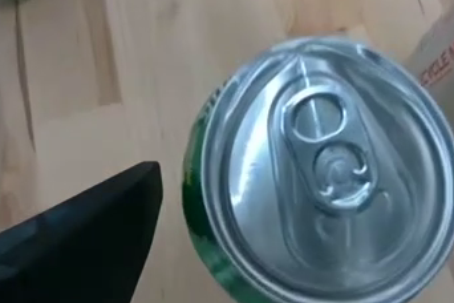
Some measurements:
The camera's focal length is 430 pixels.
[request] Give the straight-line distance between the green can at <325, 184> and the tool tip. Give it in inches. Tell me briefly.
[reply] Measured from the fingertips, the green can at <325, 184> is 1.1 inches away.
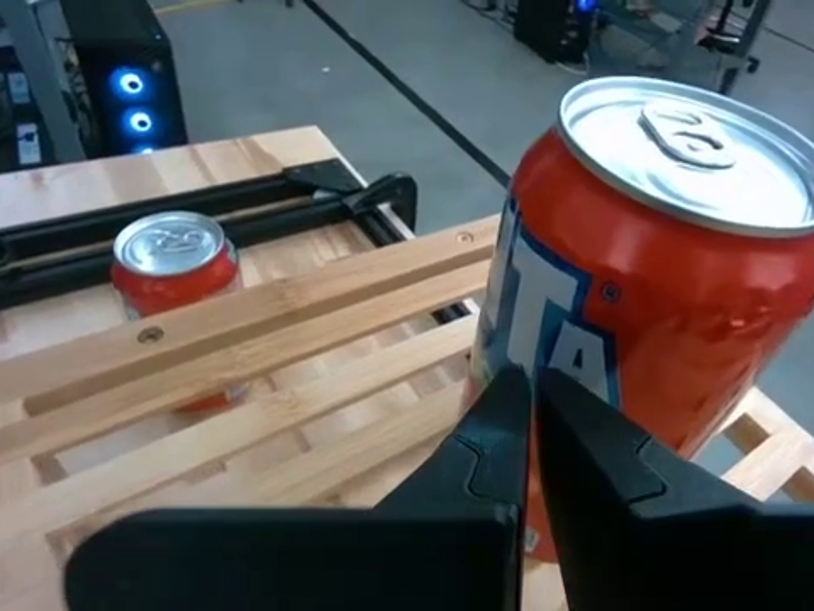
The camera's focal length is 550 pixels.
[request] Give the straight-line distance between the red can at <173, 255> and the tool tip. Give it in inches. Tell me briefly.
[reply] Measured from the fingertips, the red can at <173, 255> is 10.6 inches away.
